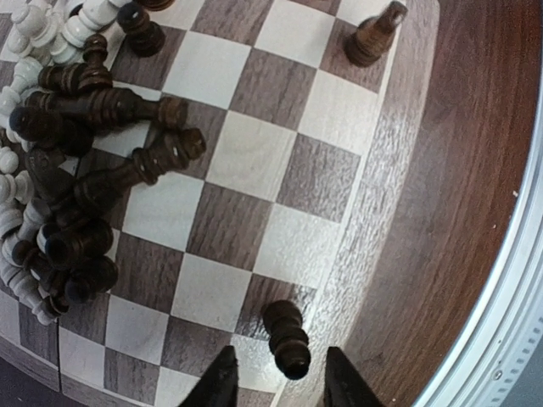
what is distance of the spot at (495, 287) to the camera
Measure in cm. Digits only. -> 16.5
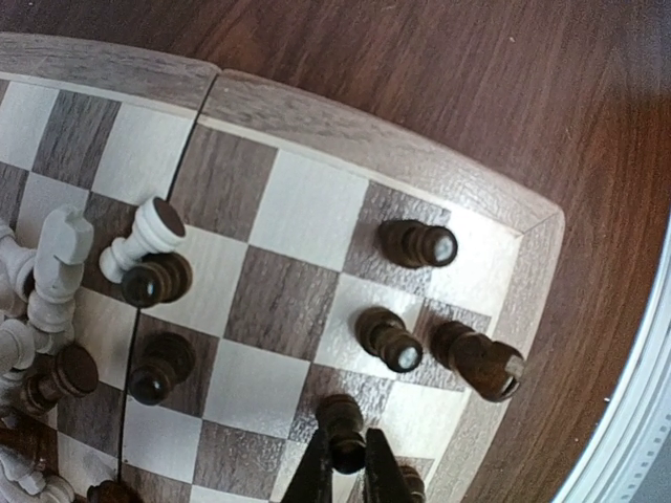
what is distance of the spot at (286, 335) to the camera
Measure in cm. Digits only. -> 10.8
